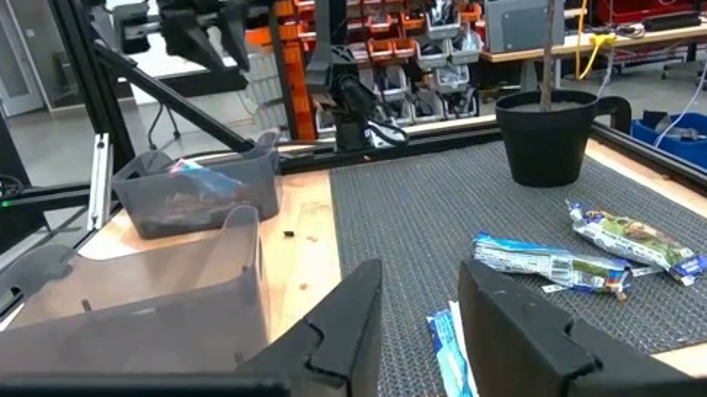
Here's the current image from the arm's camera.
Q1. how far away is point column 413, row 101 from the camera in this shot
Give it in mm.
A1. 2561mm

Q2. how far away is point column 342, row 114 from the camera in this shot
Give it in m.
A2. 0.75m

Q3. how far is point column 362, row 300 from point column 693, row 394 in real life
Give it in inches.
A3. 2in

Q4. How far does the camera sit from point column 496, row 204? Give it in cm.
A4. 55cm

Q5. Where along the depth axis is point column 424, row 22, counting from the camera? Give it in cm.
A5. 233cm

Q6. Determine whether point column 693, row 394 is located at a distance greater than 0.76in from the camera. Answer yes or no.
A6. yes

